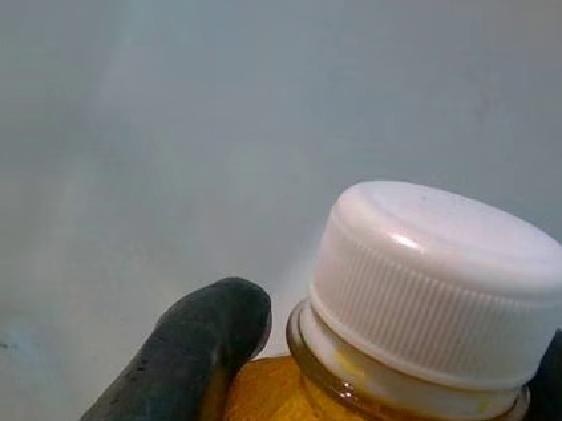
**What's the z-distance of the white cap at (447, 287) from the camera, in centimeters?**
The camera is 5.9 centimeters from the white cap at (447, 287).

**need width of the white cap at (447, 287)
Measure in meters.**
I'd say 0.031 meters.

